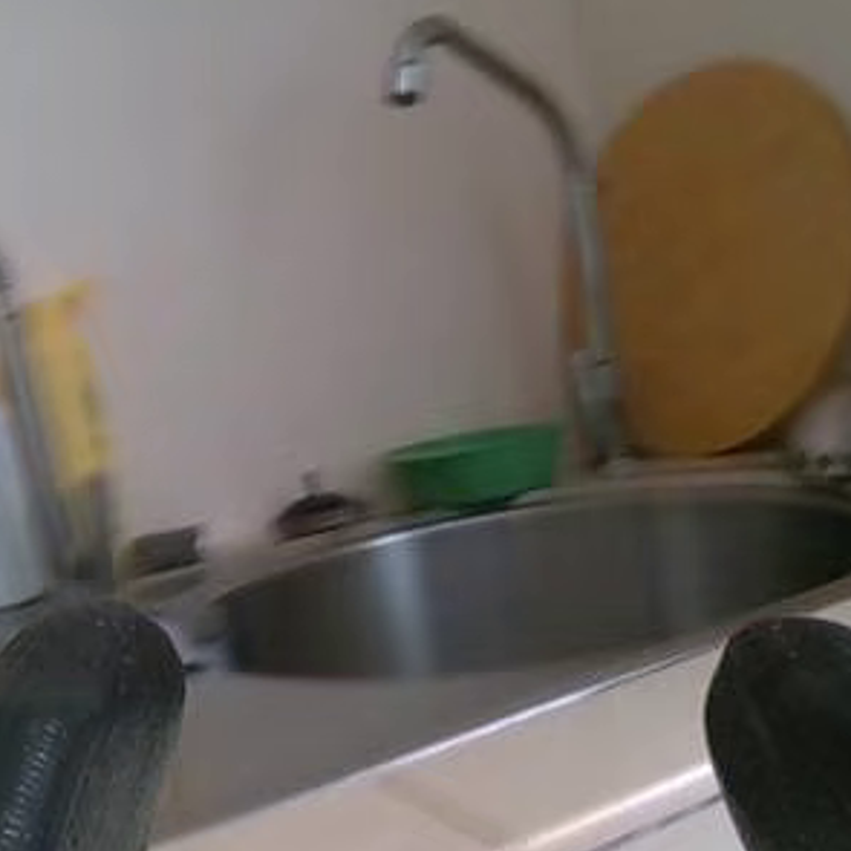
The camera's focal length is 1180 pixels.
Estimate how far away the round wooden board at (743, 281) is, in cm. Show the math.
True span ≈ 28.4 cm
Edges: (721, 65), (760, 435)
Span in pixels = sqrt((760 - 721)^2 + (435 - 65)^2) = 372 px
Distance = focal length * true span / span in pixels = 1180 * 28.4 / 372 = 90.1 cm
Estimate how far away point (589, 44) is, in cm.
99.6
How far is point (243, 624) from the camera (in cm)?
71.7
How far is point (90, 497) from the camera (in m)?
0.73
